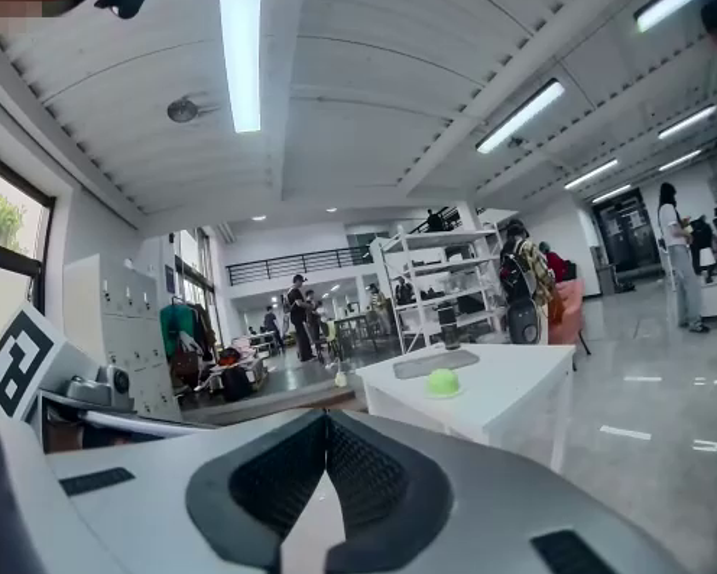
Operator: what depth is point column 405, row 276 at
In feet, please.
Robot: It's roughly 9.3 feet from the lens.
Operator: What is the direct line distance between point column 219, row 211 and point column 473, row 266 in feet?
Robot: About 12.5 feet.
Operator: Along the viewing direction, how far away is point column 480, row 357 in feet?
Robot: 2.8 feet or so.
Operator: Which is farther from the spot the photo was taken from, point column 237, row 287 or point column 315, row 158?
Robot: Point column 237, row 287, I'd say.
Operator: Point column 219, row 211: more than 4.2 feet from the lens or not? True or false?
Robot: true
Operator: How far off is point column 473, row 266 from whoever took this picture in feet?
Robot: Looks like 11.1 feet.
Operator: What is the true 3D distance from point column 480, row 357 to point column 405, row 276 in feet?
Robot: I'd say 6.6 feet.
